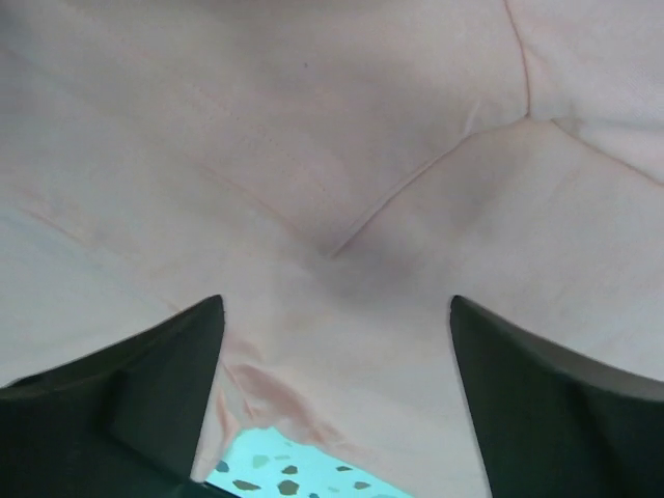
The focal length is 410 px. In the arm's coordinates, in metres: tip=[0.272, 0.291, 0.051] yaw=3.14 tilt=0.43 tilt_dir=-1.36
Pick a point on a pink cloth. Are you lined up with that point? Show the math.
Pink cloth: pixel (199, 147)
Spot straight below the gripper: (345, 256)
Error right in the image ≈ -0.060 m
Error up in the image ≈ 0.049 m
Image right, in the arm's axes = (cos(yaw), sin(yaw)) = (cos(3.14), sin(3.14)) = (-1.000, 0.002)
Image up, in the arm's axes = (-sin(yaw), cos(yaw)) = (-0.002, -1.000)
Move = error right × image right + error up × image up = -0.060 × (-1.000, 0.002) + 0.049 × (-0.002, -1.000) = (0.060, -0.049) m
Target = tip + move = (0.272, 0.291) + (0.060, -0.049) = (0.332, 0.242) m
Length of the move = √(0.060² + (-0.049)²) = 0.077 m
Lined up (within 0.02 m)? 0.077 ≥ 0.02, so no
